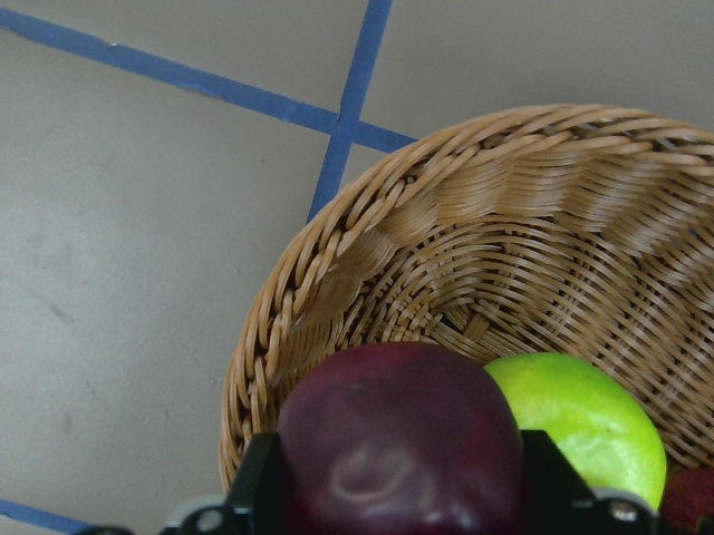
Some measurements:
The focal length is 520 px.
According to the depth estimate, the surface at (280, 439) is 146 mm from the camera.
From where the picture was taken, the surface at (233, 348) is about 253 mm away.
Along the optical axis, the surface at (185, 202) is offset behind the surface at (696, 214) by 41 mm.
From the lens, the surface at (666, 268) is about 232 mm away.
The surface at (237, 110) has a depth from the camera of 233 mm.
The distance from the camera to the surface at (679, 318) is 246 mm.
